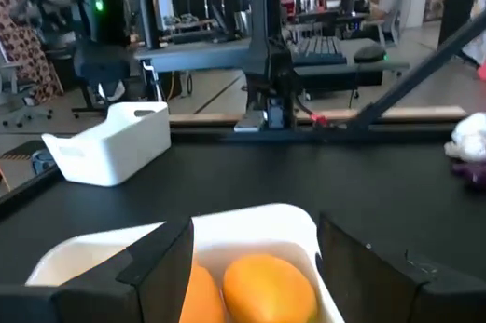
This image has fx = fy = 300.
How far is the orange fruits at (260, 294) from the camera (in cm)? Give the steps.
Physical span ~ 6.5 cm
Endpoints: (223, 294), (315, 294)
Span in the image = 315 - 223 = 92 px
Depth = focal length * physical span / span in the image = 300 * 6.5 / 92 = 21.2 cm
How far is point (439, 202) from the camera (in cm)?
35.0
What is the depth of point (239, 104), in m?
3.35
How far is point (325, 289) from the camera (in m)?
0.20
